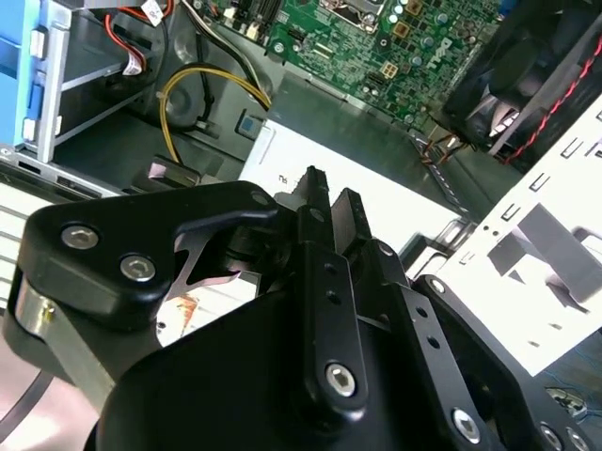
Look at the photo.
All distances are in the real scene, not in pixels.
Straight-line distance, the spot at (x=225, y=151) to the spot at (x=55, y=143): 166 millimetres.
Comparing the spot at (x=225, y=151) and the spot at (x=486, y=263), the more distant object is the spot at (x=486, y=263).
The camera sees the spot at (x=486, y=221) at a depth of 216 millimetres.
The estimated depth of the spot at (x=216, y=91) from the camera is 342 millimetres.
